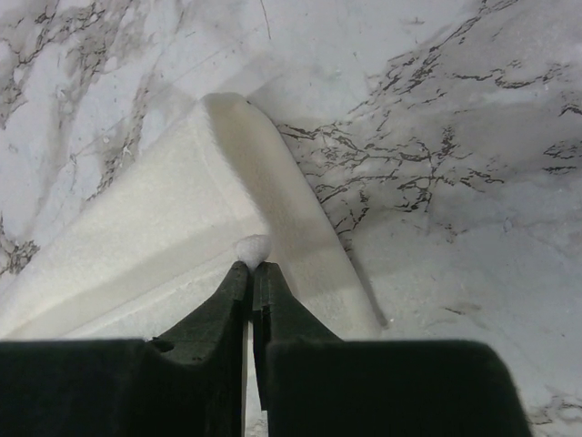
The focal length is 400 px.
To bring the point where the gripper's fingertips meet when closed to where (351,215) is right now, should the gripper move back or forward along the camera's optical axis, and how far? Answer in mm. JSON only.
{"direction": "forward", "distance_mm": 34}

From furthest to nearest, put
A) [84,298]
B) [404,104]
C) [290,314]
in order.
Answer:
[84,298] → [404,104] → [290,314]

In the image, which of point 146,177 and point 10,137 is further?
point 10,137

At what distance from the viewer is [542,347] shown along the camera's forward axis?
0.158 metres

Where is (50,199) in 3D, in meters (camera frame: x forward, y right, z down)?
(0.298, -0.188, -0.015)

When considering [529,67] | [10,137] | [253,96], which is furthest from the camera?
[10,137]

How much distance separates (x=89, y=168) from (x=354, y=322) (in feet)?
0.668

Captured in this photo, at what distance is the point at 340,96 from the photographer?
0.172m

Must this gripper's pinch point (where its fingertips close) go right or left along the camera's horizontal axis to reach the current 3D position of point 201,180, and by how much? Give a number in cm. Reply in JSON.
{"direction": "left", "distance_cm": 3.3}

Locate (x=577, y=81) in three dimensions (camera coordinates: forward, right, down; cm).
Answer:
(13.3, 9.5, -4.5)

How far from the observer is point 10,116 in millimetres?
297

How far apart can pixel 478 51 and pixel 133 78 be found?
7.13 inches

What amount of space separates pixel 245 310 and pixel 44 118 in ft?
0.872

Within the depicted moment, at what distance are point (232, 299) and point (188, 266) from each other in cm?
12.1

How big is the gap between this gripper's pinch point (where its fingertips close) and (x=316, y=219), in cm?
4.9

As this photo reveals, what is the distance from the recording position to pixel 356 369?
33mm

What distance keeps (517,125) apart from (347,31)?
0.247 ft

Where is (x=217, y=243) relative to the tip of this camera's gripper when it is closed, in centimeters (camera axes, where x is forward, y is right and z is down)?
(5.5, -2.5, -0.6)

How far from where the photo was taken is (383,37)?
15.8cm

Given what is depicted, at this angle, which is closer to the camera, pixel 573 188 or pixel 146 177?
pixel 573 188

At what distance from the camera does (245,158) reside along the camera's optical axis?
18.6 cm

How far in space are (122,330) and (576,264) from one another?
230 mm

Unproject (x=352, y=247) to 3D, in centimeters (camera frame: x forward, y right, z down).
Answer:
(18.6, 2.8, 1.3)

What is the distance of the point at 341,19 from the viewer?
164mm

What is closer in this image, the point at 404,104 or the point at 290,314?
the point at 290,314

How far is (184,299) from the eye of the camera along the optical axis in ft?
0.693

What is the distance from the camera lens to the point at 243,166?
18.6 centimetres
